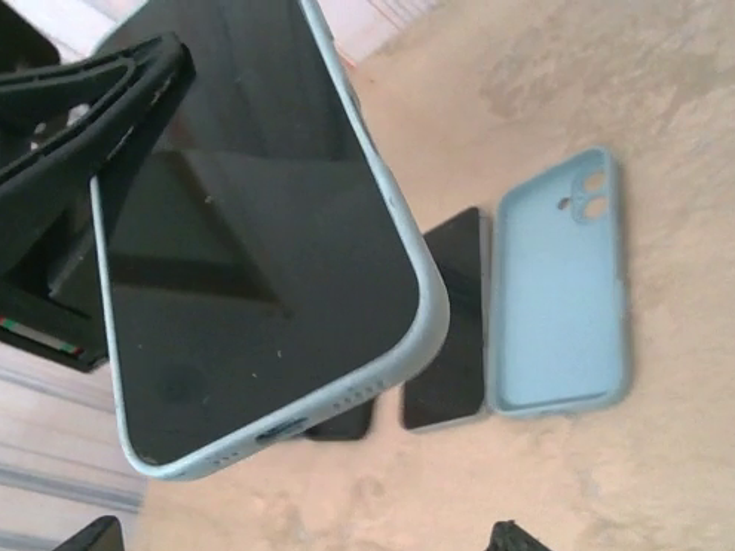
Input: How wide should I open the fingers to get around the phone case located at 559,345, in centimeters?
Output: 7.8 cm
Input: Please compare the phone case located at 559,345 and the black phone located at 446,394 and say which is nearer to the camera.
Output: The phone case
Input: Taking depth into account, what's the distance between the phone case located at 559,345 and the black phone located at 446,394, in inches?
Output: 2.9 in
